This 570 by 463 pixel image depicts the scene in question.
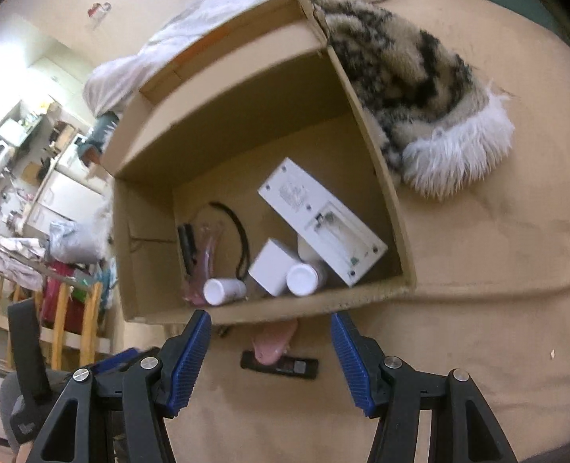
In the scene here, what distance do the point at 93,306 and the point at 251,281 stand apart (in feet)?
4.88

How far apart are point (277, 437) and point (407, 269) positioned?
0.20 meters

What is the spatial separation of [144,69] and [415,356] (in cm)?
69.9

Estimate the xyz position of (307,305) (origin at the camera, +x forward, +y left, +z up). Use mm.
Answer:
(158, -15, -49)

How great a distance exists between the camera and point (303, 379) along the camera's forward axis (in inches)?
7.57

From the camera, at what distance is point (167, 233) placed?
31.3cm

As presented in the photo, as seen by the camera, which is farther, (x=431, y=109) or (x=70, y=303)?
(x=70, y=303)

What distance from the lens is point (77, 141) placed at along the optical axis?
200.1 centimetres

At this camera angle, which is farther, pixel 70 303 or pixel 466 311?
pixel 70 303

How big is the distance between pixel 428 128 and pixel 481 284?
0.495 ft

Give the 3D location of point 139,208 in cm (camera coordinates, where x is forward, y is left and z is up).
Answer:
(27.8, 18.9, 3.3)

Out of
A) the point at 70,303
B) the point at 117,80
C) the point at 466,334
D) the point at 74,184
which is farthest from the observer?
the point at 74,184

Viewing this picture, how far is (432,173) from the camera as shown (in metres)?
0.18

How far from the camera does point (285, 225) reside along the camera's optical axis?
25.7cm

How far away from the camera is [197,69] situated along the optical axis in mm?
296

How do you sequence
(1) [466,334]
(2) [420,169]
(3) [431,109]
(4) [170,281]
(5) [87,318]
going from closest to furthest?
(1) [466,334], (2) [420,169], (3) [431,109], (4) [170,281], (5) [87,318]

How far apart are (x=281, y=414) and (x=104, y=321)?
5.685 ft

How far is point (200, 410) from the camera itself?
21.8cm

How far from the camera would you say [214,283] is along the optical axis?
0.24m

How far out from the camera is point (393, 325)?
0.18 m

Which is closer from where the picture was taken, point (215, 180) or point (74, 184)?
point (215, 180)

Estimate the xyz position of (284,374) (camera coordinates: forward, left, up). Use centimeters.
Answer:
(20.0, -0.1, -13.2)

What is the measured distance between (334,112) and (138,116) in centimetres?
29.4
